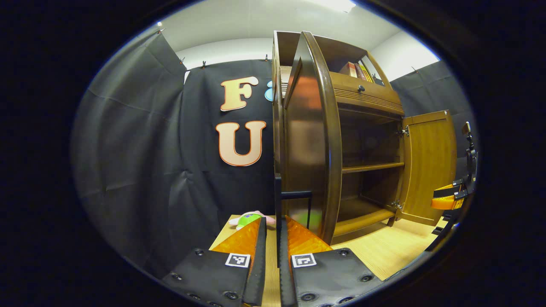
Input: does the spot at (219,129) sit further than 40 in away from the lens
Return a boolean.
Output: False
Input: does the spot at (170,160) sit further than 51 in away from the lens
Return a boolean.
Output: False
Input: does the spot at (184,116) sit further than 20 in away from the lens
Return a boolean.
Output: True
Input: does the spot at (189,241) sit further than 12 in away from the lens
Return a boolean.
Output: True
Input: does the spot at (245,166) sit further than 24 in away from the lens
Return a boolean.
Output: True
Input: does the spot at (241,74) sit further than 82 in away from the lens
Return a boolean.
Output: False
